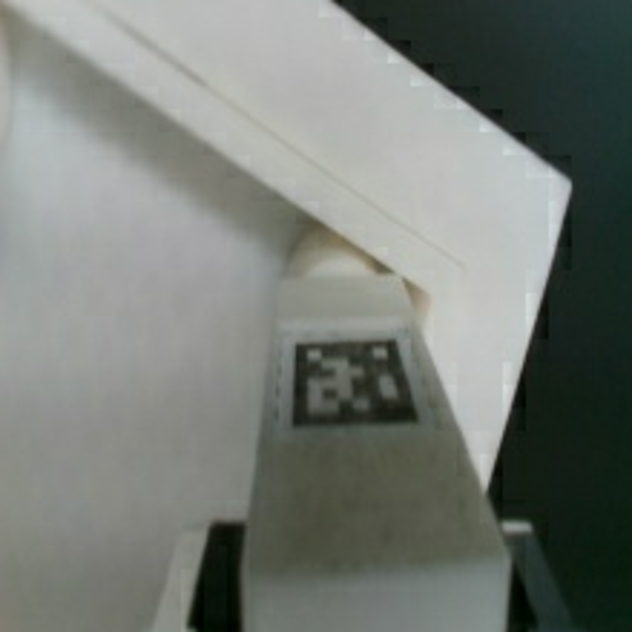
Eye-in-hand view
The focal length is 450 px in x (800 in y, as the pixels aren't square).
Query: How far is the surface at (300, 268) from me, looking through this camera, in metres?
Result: approximately 0.124m
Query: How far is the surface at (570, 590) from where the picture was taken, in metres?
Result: approximately 0.162m
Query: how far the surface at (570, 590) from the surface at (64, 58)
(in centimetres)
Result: approximately 19.1cm
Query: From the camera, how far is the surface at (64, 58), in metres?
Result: approximately 0.129m
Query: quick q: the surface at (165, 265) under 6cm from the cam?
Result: no
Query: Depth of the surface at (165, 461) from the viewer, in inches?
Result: approximately 5.9in
